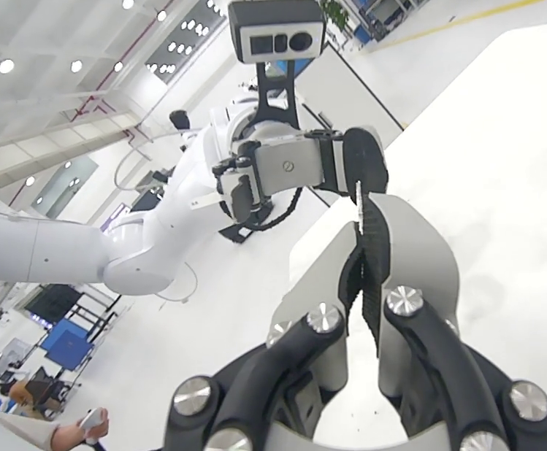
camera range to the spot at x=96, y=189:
6755 millimeters
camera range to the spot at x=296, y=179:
280 millimeters
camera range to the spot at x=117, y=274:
525 millimeters
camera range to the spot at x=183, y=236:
507 millimeters
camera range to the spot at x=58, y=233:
517 millimeters
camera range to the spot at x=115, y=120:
6874 millimeters
